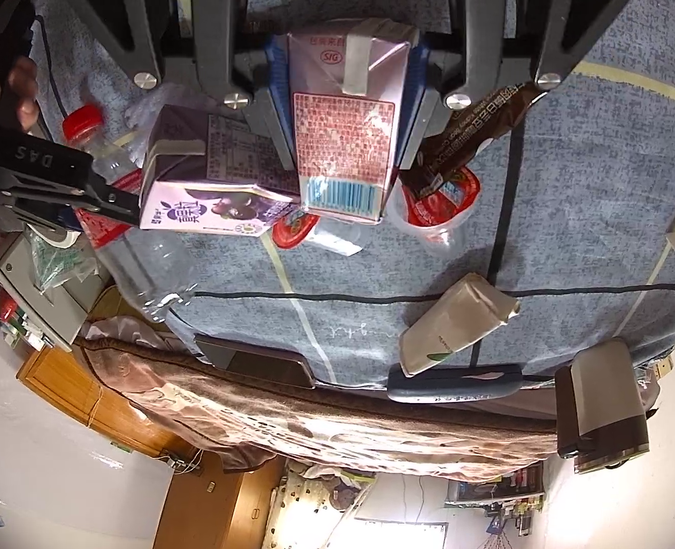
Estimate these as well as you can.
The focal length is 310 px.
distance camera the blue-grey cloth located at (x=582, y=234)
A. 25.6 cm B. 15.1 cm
B. 15.1 cm
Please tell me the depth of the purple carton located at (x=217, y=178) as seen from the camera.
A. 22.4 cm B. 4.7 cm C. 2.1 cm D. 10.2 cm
D. 10.2 cm
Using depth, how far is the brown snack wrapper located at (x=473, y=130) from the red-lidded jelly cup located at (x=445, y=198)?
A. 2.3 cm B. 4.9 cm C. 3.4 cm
C. 3.4 cm
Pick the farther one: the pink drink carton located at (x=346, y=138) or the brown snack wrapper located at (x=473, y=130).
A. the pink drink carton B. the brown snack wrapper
B. the brown snack wrapper
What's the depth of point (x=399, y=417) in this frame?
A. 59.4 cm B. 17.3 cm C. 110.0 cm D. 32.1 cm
A. 59.4 cm
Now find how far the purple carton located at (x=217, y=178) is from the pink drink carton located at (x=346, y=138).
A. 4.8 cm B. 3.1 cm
A. 4.8 cm
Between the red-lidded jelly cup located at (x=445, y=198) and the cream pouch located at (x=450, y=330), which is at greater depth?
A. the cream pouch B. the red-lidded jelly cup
A. the cream pouch
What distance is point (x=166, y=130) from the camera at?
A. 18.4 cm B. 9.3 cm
B. 9.3 cm
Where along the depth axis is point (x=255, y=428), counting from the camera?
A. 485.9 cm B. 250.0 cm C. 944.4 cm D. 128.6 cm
D. 128.6 cm
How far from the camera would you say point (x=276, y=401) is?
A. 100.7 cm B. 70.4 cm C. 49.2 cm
B. 70.4 cm
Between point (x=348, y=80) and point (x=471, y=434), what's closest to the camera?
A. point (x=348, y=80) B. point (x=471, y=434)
A. point (x=348, y=80)
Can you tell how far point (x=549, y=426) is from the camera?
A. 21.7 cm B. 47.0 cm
B. 47.0 cm
